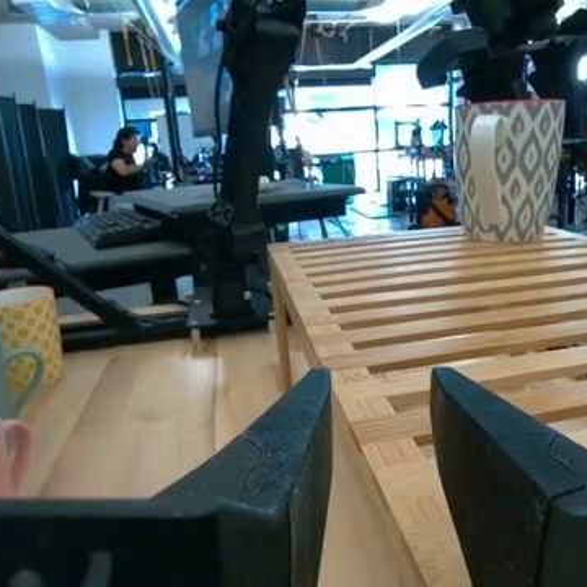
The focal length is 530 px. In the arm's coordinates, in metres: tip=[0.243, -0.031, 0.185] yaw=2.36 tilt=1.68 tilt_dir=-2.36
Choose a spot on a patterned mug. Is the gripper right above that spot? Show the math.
Patterned mug: at (507, 149)
Spot straight below the gripper: (389, 536)
Offset right in the image ≈ 0.126 m
Offset up in the image ≈ 0.323 m
Image right, in the arm's axes = (cos(yaw), sin(yaw)) = (cos(2.36), sin(2.36)) = (-0.710, 0.704)
Image up, in the arm's axes = (-sin(yaw), cos(yaw)) = (-0.704, -0.710)
Move = offset right × image right + offset up × image up = 0.126 × (-0.710, 0.704) + 0.323 × (-0.704, -0.710) = (-0.317, -0.141) m
New position = tip + move = (0.243, -0.031) + (-0.317, -0.141) = (-0.074, -0.172) m
Length of the move = √((-0.317)² + (-0.141)²) = 0.347 m
Lined up (within 0.02 m)? 0.347 ≥ 0.02, so no
